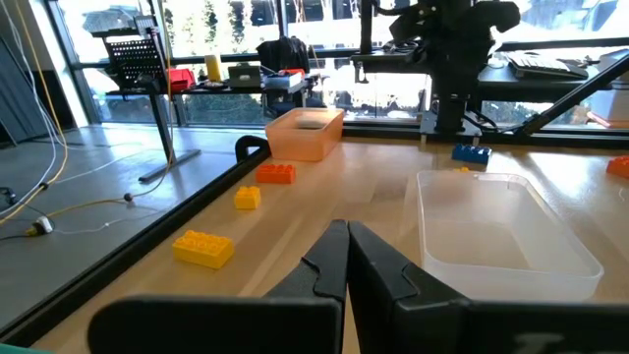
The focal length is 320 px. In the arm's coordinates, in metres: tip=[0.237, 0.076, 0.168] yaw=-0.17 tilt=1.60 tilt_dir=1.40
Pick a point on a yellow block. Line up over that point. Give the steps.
Yellow block: at (201, 249)
Going straight down, the gripper lands: below the picture
Offset right in the picture ≈ -0.149 m
Offset up in the picture ≈ 0.221 m
Picture right, in the arm's axes = (cos(yaw), sin(yaw)) = (cos(-0.17), sin(-0.17)) = (0.986, -0.169)
Picture up, in the arm's axes = (-sin(yaw), cos(yaw)) = (0.169, 0.986)
Move = offset right × picture right + offset up × picture up = -0.149 × (0.986, -0.169) + 0.221 × (0.169, 0.986) = (-0.110, 0.243) m
Target = tip + move = (0.237, 0.076) + (-0.110, 0.243) = (0.127, 0.319) m
Distance to move = √((-0.110)² + 0.243²) = 0.267 m
Already lined up (within 0.02 m)? 0.267 ≥ 0.02, so no
